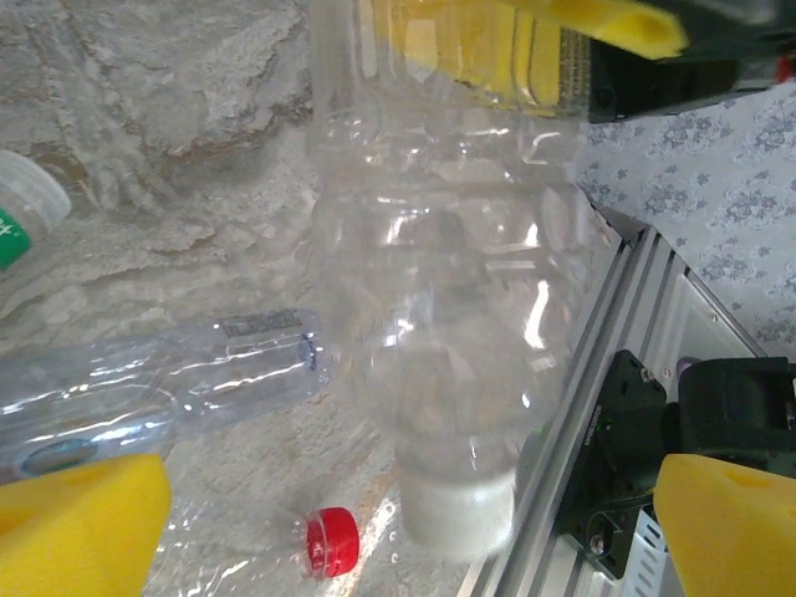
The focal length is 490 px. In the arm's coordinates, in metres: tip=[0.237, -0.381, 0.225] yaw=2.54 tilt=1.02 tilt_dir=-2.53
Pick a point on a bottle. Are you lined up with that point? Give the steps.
Bottle: at (78, 404)
Going straight down, the gripper lands at: (212, 524)
Error right in the picture ≈ -0.074 m
Error up in the picture ≈ 0.052 m
Picture right, in the arm's axes = (cos(yaw), sin(yaw)) = (cos(2.54), sin(2.54)) = (-0.824, 0.566)
Picture up, in the arm's axes = (-sin(yaw), cos(yaw)) = (-0.566, -0.824)
Move = error right × picture right + error up × picture up = -0.074 × (-0.824, 0.566) + 0.052 × (-0.566, -0.824) = (0.032, -0.085) m
Goal = tip + move = (0.237, -0.381) + (0.032, -0.085) = (0.269, -0.466) m
Length of the move = √(0.032² + (-0.085)²) = 0.091 m
Lined up (within 0.02 m)? 0.091 ≥ 0.02, so no
